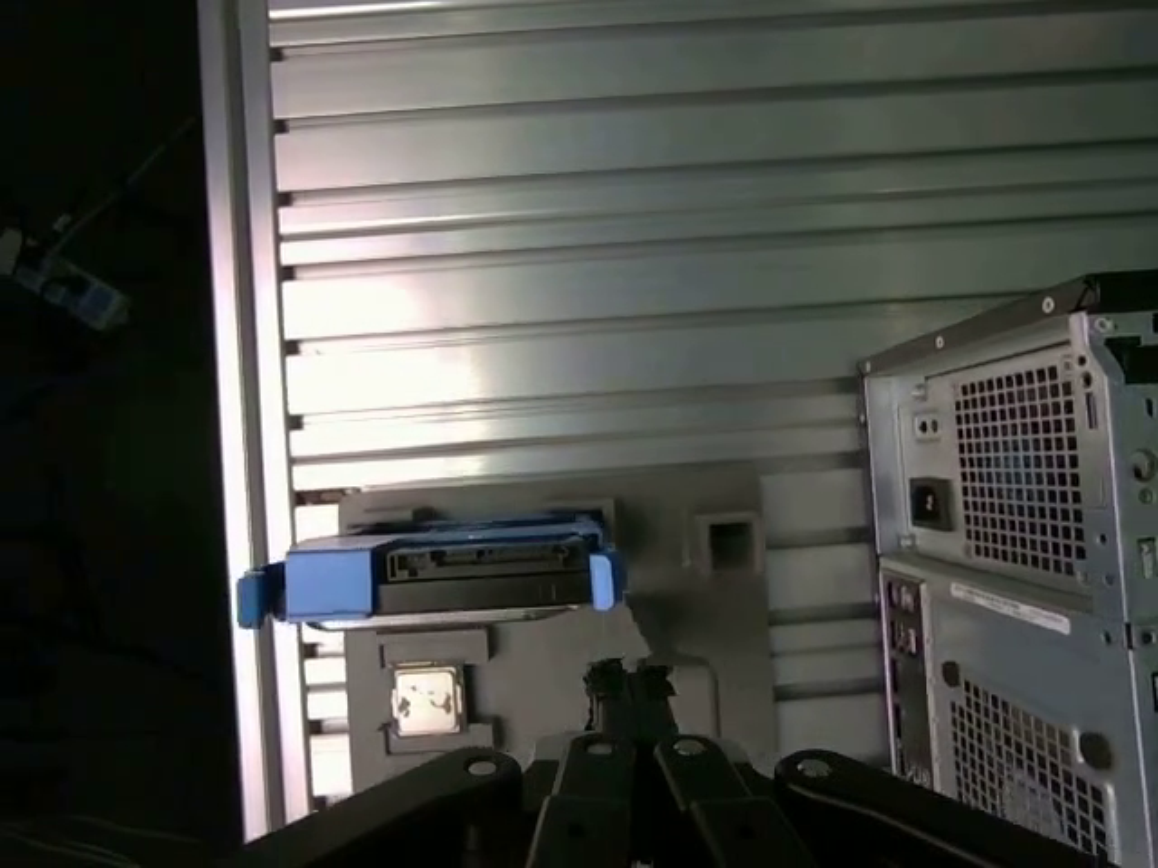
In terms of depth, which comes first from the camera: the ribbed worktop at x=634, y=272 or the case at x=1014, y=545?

the case

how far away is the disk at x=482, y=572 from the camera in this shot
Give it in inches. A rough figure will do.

9in

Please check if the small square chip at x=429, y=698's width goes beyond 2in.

no

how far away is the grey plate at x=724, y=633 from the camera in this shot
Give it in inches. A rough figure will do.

14in

